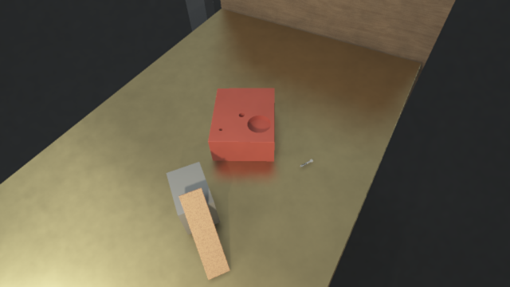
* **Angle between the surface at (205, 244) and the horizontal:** 42°
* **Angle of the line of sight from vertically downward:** 39°
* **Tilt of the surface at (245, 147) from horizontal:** 90°
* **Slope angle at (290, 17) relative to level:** 90°
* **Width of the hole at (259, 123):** 0.054 metres
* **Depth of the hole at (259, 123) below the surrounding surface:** 0.014 metres
